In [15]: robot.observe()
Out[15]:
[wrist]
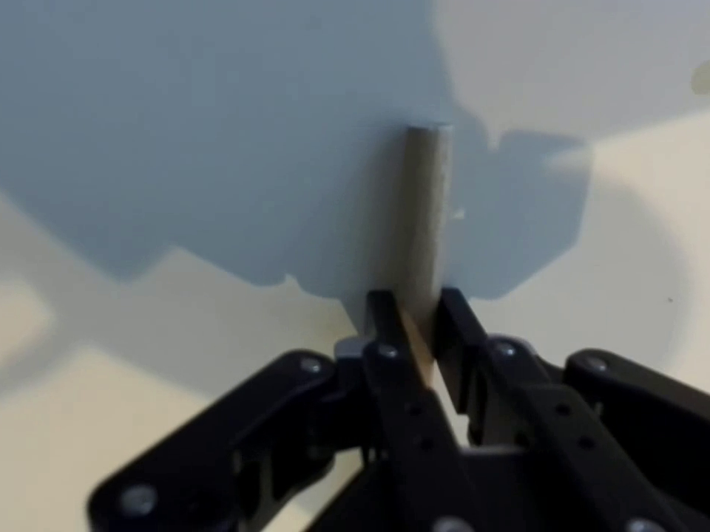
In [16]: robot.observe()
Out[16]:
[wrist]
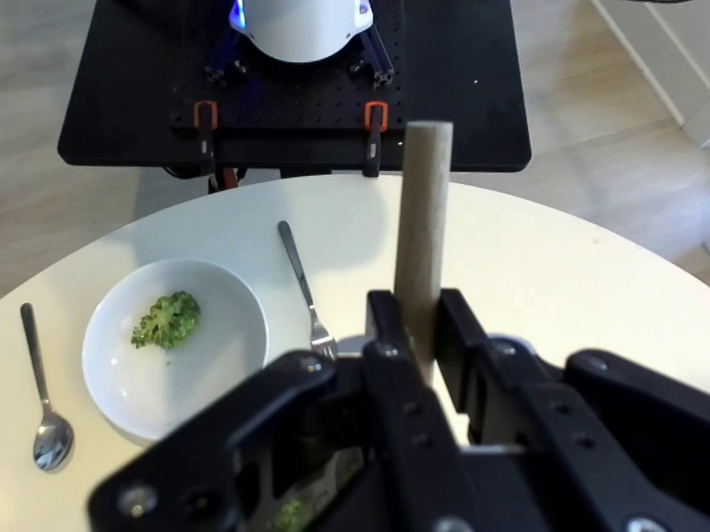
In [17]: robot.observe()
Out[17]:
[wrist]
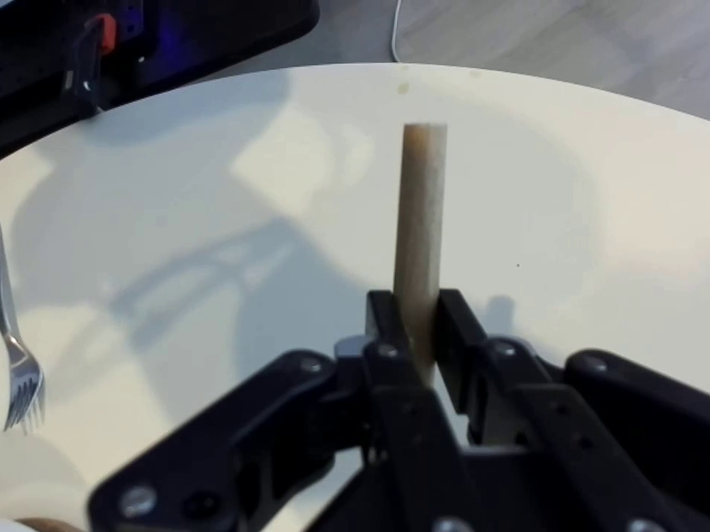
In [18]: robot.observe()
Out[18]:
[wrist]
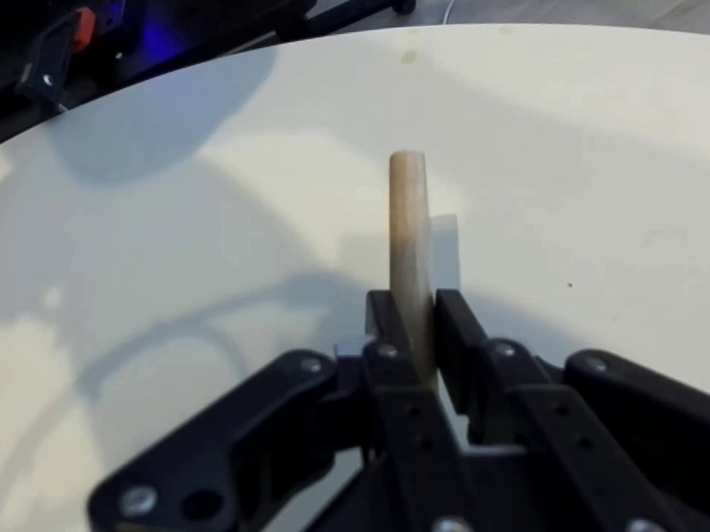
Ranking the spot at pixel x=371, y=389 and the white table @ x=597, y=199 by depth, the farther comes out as the white table @ x=597, y=199.
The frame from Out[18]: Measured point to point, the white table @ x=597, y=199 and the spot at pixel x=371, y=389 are 0.135 m apart.
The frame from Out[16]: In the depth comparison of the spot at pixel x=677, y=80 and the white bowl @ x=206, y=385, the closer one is the white bowl @ x=206, y=385.
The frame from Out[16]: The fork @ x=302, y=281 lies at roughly 0.593 m from the camera.
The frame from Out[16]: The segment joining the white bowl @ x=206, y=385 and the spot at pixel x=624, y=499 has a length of 0.505 m.
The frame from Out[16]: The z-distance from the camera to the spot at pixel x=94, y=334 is 0.514 m.
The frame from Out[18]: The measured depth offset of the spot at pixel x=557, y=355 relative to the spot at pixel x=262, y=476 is 0.084 m.
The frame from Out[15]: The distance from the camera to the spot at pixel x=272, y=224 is 0.167 m.
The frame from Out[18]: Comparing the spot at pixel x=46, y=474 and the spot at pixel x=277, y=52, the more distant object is the spot at pixel x=277, y=52.
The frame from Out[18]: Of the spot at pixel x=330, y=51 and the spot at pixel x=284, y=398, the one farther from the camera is the spot at pixel x=330, y=51.
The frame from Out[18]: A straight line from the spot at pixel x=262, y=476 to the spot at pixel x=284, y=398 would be 0.015 m long.
